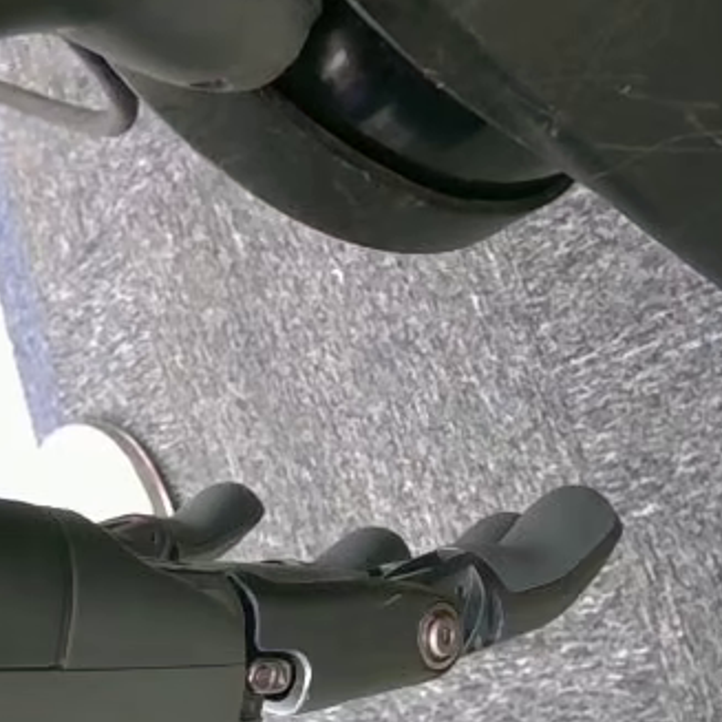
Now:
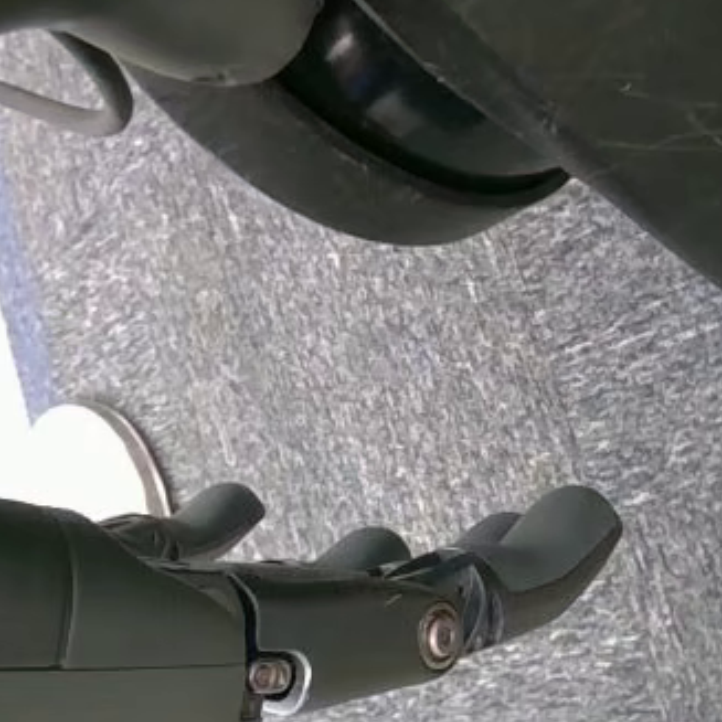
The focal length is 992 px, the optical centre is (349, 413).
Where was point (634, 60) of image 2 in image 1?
[634, 62]
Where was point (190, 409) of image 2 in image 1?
[197, 427]
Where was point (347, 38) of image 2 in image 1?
[341, 55]
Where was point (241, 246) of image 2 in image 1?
[246, 263]
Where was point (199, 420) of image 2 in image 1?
[206, 438]
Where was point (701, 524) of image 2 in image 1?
[710, 534]
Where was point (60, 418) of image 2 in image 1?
[67, 438]
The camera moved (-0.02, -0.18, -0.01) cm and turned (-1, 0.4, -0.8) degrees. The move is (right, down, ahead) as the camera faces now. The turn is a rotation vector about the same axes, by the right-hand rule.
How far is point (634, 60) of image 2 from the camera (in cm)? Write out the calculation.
In image 1: (634, 62)
Lens distortion: small
Without the rotation = (634, 62) rotated by (1, -0.4, 0.8) degrees = (633, 47)
Parallax in y = 47 - 60 = -13 px
Pixels from centre = 47 - 413 = -366 px
Depth = (focal length * move down - pixels from centre * move ahead) / parallax = (992 * (-0.18) - (-366) * (-0.01)) / (-13) = (-178.56 - 3.66) / (-13) = -182.22 / (-13) = 14.0 cm
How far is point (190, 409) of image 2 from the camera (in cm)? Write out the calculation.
In image 1: (197, 427)
Lens distortion: small
Without the rotation = (197, 427) rotated by (1, -0.4, 0.8) degrees = (190, 408)
Parallax in y = 408 - 409 = -1 px, too small to triangulate
Estimated depth: about 107.5 cm
